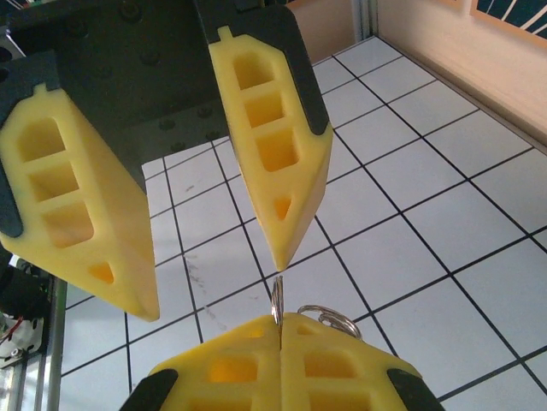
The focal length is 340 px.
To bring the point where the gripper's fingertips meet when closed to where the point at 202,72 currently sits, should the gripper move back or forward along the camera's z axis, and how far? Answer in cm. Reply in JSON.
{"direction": "forward", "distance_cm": 3.0}

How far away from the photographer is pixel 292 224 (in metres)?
0.09

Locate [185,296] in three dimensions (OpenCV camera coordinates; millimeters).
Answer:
(-120, 120, 463)

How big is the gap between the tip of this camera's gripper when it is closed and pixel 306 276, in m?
0.34

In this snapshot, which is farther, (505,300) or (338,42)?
(338,42)

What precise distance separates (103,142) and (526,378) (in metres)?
0.39

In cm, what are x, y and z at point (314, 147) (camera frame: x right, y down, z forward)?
(1.1, -1.7, 9.1)

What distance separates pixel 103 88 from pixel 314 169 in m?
0.08

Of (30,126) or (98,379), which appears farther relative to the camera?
(98,379)

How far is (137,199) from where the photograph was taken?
119mm

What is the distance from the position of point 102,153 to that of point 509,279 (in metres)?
0.41

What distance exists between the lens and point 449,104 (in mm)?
533

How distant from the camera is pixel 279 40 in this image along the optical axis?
0.10 m

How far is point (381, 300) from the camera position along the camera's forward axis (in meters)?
0.39

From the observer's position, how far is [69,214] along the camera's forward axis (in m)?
0.09

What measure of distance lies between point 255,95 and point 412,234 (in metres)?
0.38

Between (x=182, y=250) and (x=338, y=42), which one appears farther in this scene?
(x=338, y=42)

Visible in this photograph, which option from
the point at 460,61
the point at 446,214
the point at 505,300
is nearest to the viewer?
the point at 505,300

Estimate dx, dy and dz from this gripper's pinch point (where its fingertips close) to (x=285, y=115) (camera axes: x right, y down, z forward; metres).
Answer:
(0.001, -0.061, 0.003)

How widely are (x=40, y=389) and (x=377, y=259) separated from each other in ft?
1.54

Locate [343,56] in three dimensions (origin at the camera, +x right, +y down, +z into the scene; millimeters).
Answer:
(144, -312, 690)

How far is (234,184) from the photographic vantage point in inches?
22.17

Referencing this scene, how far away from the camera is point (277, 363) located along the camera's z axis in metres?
0.07

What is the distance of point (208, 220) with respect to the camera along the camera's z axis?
533 millimetres

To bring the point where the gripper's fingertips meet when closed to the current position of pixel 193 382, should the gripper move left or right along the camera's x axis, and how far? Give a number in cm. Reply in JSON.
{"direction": "left", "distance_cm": 1.6}

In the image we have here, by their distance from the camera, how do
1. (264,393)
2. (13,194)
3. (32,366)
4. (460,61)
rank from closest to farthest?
(264,393)
(13,194)
(32,366)
(460,61)

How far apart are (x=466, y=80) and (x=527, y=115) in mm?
119
